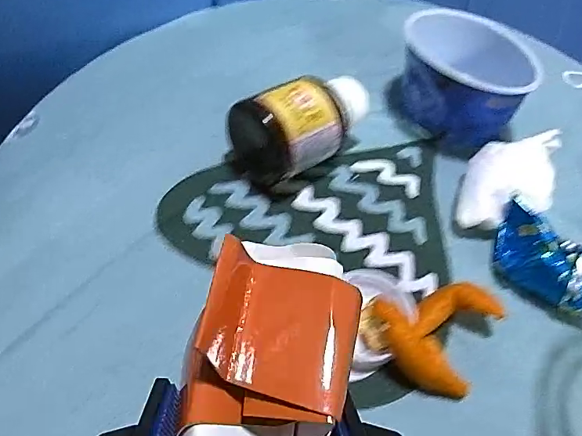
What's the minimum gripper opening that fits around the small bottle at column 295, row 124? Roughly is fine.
0.04 metres or so.

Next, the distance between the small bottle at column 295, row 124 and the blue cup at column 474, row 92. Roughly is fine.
I get 0.10 metres.

